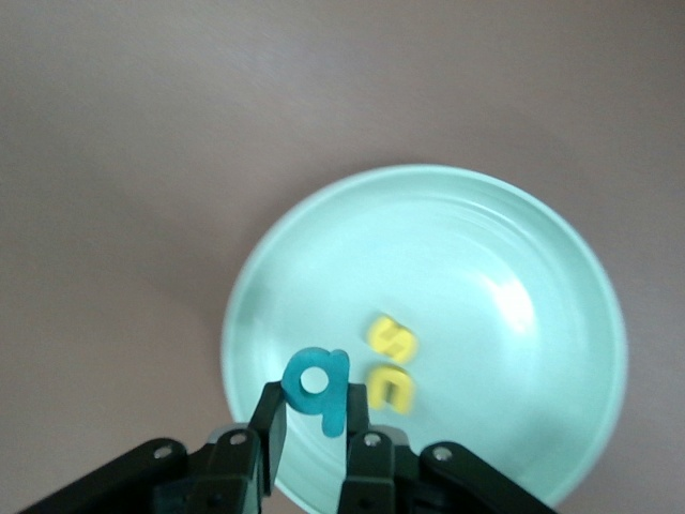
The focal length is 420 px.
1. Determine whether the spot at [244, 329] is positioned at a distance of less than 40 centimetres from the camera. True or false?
True.
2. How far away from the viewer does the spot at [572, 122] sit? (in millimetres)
215 millimetres.
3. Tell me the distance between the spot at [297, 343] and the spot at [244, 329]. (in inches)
1.2 inches.
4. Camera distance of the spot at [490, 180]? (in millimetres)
202 millimetres.
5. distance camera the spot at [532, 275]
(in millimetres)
213 millimetres.
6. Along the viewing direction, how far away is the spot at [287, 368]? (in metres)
0.153 metres.
